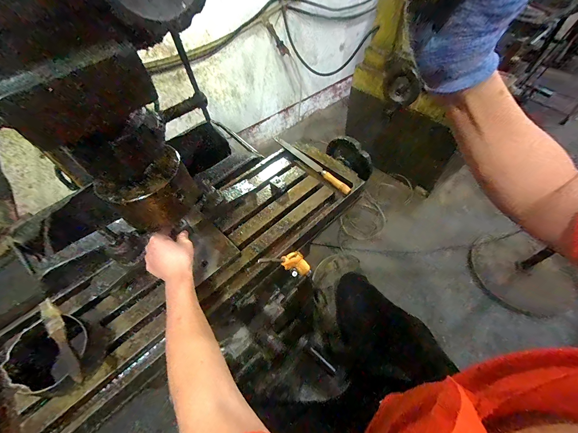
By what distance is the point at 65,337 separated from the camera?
0.378m

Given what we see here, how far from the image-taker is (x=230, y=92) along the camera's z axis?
5.482 ft

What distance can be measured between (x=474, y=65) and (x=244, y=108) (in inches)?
70.39

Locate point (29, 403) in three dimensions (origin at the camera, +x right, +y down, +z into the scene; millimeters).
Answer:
(-396, 285, 385)

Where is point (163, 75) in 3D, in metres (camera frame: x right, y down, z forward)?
(-0.677, -0.766, 1.363)

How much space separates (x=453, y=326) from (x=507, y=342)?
0.205 metres

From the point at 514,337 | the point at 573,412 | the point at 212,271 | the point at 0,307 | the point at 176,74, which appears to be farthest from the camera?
the point at 176,74

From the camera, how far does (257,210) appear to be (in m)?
0.571

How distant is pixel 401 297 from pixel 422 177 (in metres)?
0.869

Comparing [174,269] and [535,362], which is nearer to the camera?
[535,362]

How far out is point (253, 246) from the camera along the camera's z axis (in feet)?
1.668

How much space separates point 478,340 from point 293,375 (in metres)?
1.048

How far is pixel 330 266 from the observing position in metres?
1.263

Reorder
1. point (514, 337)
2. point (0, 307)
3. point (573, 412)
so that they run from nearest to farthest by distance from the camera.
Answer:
1. point (573, 412)
2. point (0, 307)
3. point (514, 337)

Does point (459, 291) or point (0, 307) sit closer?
point (0, 307)

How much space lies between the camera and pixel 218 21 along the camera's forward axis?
54.12 inches

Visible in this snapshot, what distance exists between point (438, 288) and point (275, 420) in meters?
1.102

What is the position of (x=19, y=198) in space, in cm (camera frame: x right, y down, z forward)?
(-134.4, -8.9, 125.6)

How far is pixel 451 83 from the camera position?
0.737 ft

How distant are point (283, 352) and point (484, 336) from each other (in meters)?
1.080

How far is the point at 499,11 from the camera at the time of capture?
0.171 m

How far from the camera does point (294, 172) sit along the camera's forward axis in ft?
2.073
